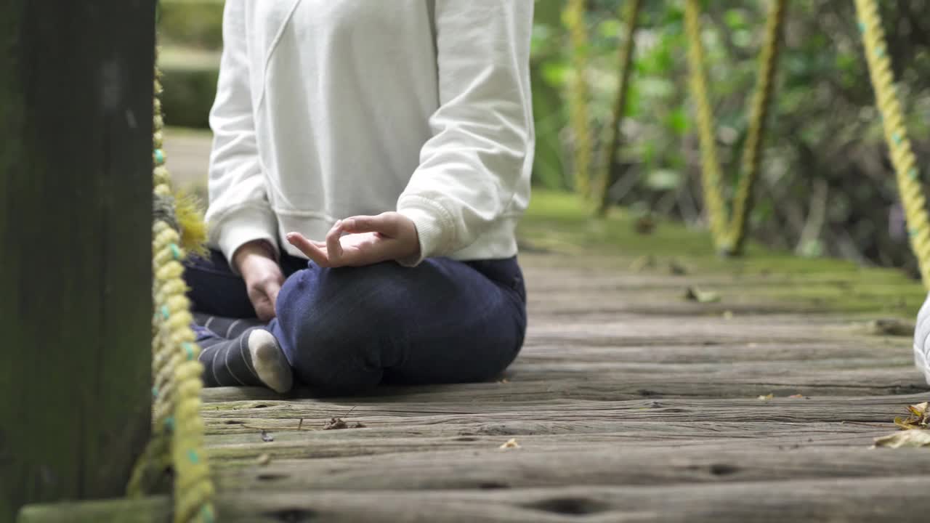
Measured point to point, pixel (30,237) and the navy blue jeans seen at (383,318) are 0.63 metres apart.
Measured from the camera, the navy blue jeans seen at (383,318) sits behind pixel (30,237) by 0.50 metres.
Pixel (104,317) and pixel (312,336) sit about 0.51 metres from each other.
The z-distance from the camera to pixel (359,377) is 2.35 metres.
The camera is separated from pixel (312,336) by 2.30 metres.
